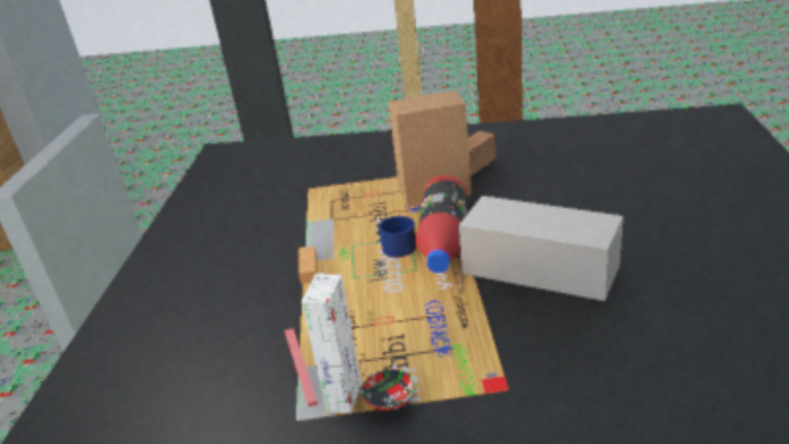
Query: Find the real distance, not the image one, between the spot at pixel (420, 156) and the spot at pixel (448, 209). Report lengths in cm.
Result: About 15.0 cm
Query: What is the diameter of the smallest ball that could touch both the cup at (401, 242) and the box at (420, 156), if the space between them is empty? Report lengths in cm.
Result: About 9.8 cm
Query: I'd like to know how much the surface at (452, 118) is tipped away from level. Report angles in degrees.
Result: About 90 degrees
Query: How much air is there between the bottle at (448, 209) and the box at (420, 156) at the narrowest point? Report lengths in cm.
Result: About 3.5 cm
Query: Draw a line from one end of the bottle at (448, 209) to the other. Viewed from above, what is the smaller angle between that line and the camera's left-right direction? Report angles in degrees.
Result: About 83 degrees
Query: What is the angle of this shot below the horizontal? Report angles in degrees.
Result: About 30 degrees
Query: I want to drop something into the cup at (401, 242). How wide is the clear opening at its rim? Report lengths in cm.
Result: About 4.8 cm
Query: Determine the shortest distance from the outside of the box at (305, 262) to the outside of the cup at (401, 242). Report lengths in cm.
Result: About 9.7 cm
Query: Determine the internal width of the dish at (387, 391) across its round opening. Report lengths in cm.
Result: About 5.6 cm
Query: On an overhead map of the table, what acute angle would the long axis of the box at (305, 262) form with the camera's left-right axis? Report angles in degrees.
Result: About 84 degrees
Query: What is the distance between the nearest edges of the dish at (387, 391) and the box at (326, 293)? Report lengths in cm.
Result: About 0.7 cm
